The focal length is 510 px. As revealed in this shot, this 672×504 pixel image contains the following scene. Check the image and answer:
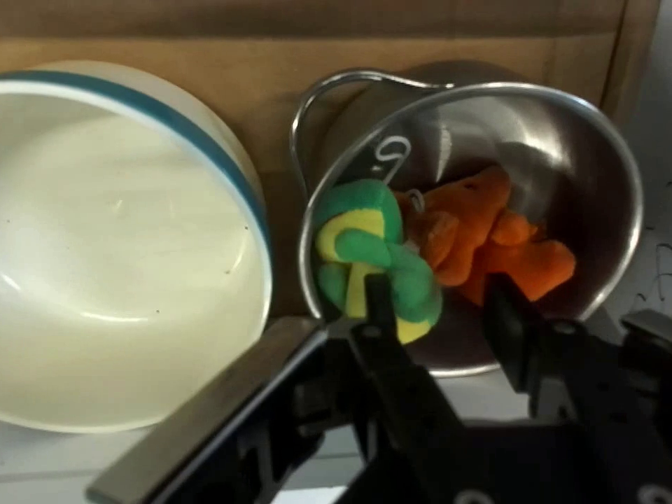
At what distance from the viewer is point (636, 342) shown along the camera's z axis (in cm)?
11.8

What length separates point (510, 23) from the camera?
189mm

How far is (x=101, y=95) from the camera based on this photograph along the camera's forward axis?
137 millimetres

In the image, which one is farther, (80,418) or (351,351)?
(80,418)

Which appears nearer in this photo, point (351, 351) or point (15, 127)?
point (351, 351)

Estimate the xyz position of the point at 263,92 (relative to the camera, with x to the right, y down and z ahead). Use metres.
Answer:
(-0.028, -0.061, 0.198)

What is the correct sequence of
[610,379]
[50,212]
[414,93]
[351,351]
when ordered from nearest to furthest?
[610,379]
[351,351]
[414,93]
[50,212]

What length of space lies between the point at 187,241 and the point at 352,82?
95 mm

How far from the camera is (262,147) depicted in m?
0.209

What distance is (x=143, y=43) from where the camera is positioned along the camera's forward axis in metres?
0.188

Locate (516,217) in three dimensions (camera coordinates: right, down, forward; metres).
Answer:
(0.068, -0.013, 0.192)

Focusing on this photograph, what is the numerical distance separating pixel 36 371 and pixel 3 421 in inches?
0.78

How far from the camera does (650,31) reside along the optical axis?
0.590ft

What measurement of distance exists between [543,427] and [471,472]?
26 millimetres

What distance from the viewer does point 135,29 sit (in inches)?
7.32

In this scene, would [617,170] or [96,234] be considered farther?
[96,234]

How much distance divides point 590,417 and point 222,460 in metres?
0.064

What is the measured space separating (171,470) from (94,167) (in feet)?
0.514

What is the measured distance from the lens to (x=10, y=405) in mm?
177

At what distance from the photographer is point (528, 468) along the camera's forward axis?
0.270 ft

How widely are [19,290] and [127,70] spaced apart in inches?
4.04

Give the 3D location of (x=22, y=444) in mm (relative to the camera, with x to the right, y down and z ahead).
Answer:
(-108, 67, 183)

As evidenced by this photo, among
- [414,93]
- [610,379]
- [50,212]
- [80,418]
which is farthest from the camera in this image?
[50,212]
